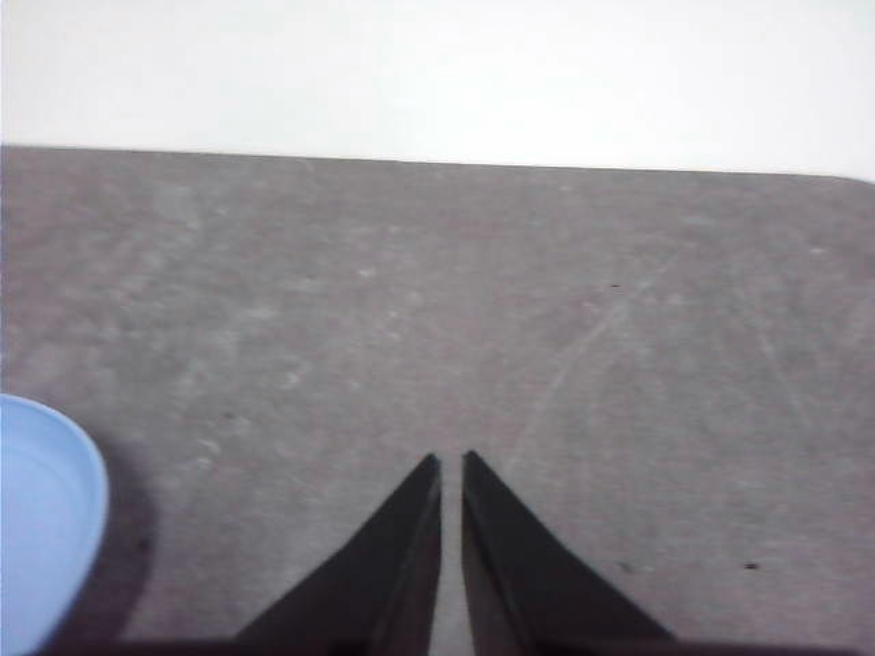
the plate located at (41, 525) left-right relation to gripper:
left
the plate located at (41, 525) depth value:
25.7 cm
